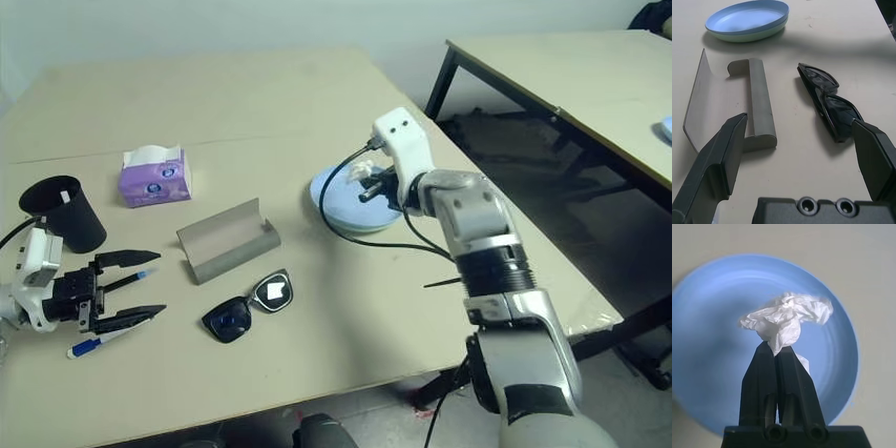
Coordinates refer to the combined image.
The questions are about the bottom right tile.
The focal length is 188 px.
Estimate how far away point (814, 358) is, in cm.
21.0
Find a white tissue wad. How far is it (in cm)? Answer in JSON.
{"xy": [786, 319], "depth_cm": 11.8}
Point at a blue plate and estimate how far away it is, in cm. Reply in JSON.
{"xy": [703, 353], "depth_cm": 18.2}
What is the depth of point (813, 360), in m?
0.21
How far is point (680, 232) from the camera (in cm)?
23.9
